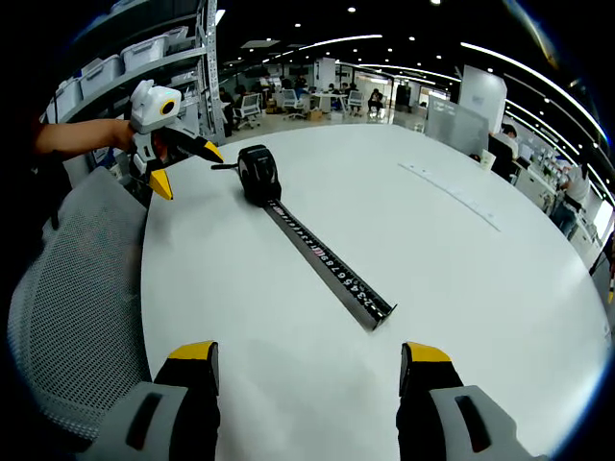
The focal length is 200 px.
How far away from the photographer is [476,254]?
0.744 feet

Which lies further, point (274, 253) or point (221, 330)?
point (274, 253)

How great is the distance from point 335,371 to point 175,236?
0.929 feet

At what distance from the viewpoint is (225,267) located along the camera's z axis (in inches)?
8.68

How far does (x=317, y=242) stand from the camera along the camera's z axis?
9.29 inches

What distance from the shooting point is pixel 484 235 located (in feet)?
0.839

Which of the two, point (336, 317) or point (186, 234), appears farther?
point (186, 234)

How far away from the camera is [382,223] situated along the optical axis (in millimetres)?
270

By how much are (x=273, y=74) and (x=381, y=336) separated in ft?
20.063

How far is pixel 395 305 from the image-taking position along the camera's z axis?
0.171m

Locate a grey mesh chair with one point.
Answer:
(67, 279)

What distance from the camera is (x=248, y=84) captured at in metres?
3.931

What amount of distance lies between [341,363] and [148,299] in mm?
228

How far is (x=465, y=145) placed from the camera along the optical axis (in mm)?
802

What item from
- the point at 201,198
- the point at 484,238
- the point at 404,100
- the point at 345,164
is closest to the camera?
the point at 484,238

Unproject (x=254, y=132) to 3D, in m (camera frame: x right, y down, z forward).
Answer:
(-1.109, -2.229, 3.452)

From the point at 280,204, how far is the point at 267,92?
5.699 m

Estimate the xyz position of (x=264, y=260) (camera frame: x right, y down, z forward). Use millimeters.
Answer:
(-52, 18, 227)
